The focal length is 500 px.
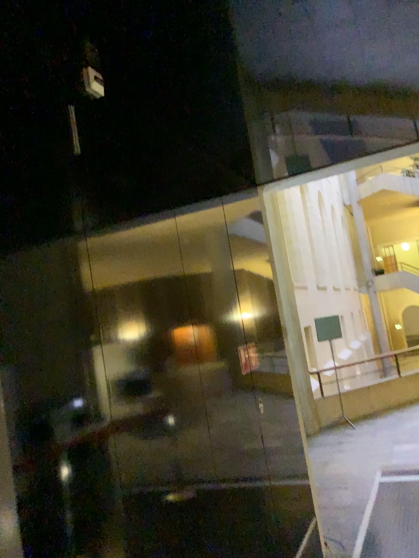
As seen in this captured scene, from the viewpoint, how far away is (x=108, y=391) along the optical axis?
1.62 m

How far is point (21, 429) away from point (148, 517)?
70 centimetres

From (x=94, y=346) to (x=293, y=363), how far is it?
2.50 metres

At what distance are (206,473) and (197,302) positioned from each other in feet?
2.55

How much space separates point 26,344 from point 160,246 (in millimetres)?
925

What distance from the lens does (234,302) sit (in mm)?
3029

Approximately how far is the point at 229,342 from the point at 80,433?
1493 mm

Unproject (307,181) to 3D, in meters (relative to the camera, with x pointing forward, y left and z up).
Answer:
(3.80, -0.75, 0.75)

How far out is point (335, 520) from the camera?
450 centimetres

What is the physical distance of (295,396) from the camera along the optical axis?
12.8 ft

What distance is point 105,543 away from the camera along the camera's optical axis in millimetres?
1451

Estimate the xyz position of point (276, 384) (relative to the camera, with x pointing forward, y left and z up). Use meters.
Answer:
(3.48, -0.47, -0.74)

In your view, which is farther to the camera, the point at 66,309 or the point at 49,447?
the point at 66,309

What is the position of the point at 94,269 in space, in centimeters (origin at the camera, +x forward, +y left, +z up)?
(166, 38, 3)

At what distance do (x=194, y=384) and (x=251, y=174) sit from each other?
221 centimetres

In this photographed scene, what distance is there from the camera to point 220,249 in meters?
2.83

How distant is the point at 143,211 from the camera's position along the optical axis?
2.06 meters

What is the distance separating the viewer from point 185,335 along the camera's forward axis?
213 centimetres

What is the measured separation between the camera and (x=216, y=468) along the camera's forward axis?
2232 mm
